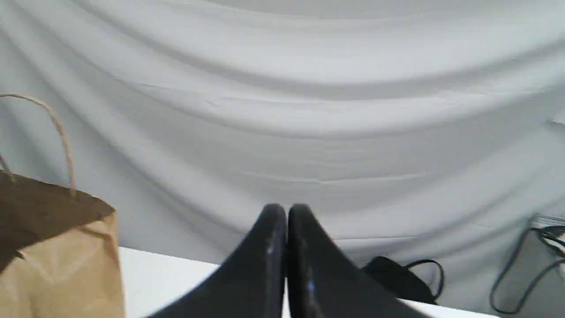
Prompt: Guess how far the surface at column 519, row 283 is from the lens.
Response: Approx. 118.4 cm

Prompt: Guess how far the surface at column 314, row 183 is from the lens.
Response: Approx. 118.9 cm

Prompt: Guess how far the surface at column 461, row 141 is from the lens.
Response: Approx. 107.6 cm

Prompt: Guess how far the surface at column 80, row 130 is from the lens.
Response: Approx. 120.0 cm

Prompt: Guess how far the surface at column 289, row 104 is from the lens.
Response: Approx. 107.8 cm

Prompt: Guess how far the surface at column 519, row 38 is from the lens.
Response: Approx. 92.3 cm

